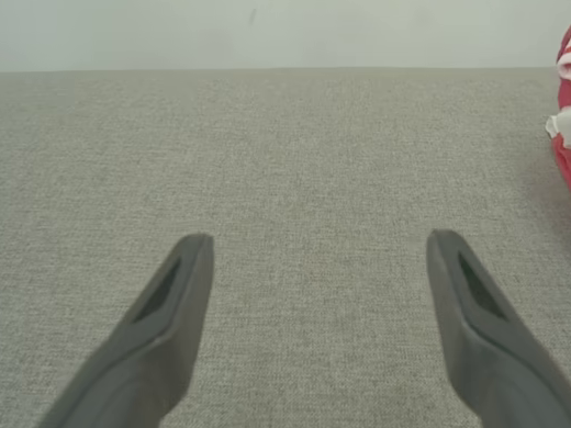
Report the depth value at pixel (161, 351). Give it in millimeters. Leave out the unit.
83

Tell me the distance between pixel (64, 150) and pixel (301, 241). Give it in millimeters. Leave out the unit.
154

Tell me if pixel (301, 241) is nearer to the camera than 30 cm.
yes

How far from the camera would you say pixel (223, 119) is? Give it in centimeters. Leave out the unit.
33.1

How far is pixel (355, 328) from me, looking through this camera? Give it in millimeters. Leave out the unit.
195

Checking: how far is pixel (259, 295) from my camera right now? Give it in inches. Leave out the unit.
8.3

